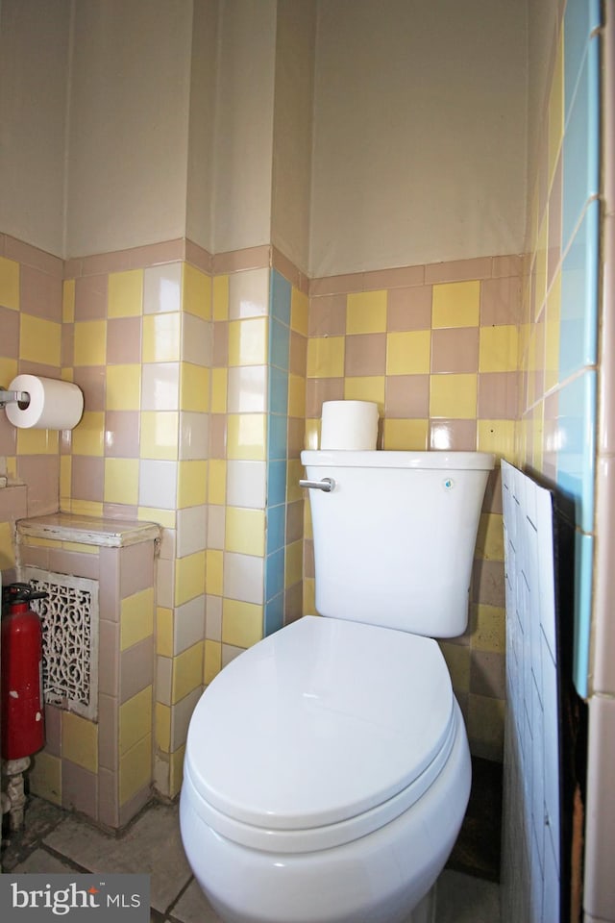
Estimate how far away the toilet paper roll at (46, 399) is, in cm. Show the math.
Opposite edges: (0, 400), (84, 404)
Actual size ~ 20.4 cm
Size in the image = sqrt((84 - 0)**2 + (404 - 400)**2) = 84 px
Focal length ~ 430 px
Distance = focal length * actual size / size in the image = 430 * 20.4 / 84 = 104.4 cm
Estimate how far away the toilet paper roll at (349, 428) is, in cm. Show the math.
Opposite edges: (320, 426), (378, 426)
Actual size ~ 15.1 cm
Size in the image = 378 - 320 = 58 px
Distance = focal length * actual size / size in the image = 430 * 15.1 / 58 = 111.9 cm
